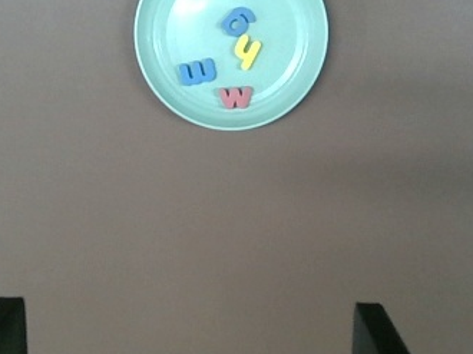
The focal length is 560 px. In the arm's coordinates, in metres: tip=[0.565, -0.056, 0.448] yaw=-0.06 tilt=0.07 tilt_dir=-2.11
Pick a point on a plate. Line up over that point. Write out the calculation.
Plate: at (230, 30)
Spot straight below the gripper: (230, 116)
Gap right in the image ~ 0.002 m
Gap up in the image ~ 0.091 m
Image right, in the arm's axes = (cos(yaw), sin(yaw)) = (cos(-0.06), sin(-0.06)) = (0.998, -0.060)
Image up, in the arm's axes = (-sin(yaw), cos(yaw)) = (0.060, 0.998)
Move = gap right * image right + gap up * image up = 0.002 * (0.998, -0.060) + 0.091 * (0.060, 0.998) = (0.007, 0.091) m
Goal = tip + move = (0.565, -0.056) + (0.007, 0.091) = (0.572, 0.035) m
Distance to move = sqrt(0.007**2 + 0.091**2) = 0.091 m
Lined up already (within 0.02 m)? 0.091 >= 0.02, so no
